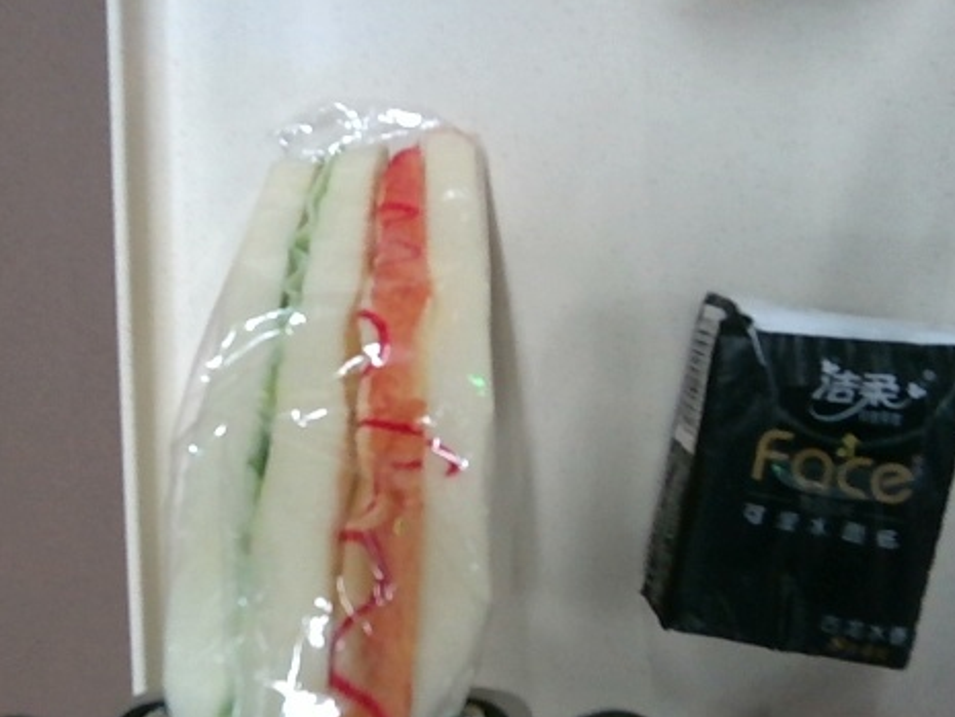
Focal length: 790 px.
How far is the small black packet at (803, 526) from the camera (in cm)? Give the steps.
True span: about 7.0 cm
Endpoints: (778, 650), (846, 316)
Span in the image = sqrt((846 - 778)^2 + (650 - 316)^2) = 341 px
Distance from the camera = focal length * true span / span in the image = 790 * 7.0 / 341 = 16.2 cm
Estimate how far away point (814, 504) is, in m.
0.16
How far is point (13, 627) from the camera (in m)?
0.21
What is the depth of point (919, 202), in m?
0.18
